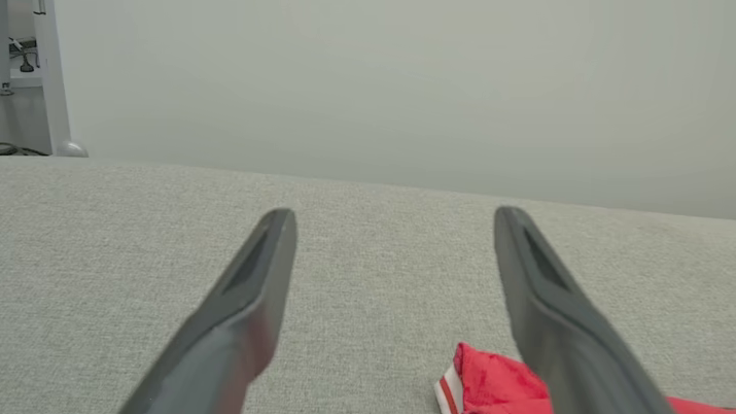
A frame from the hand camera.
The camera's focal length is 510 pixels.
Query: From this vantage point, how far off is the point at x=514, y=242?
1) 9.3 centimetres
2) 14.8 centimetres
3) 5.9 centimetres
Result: 1
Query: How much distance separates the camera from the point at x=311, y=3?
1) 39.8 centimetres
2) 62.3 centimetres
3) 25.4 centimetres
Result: 2
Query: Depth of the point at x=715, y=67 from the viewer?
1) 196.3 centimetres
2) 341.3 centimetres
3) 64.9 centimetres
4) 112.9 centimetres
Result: 3
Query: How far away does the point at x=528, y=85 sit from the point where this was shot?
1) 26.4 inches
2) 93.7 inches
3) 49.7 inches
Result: 1
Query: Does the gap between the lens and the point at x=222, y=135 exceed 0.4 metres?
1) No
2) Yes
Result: 2
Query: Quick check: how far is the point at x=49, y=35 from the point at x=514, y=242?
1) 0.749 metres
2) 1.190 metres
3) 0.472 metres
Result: 1
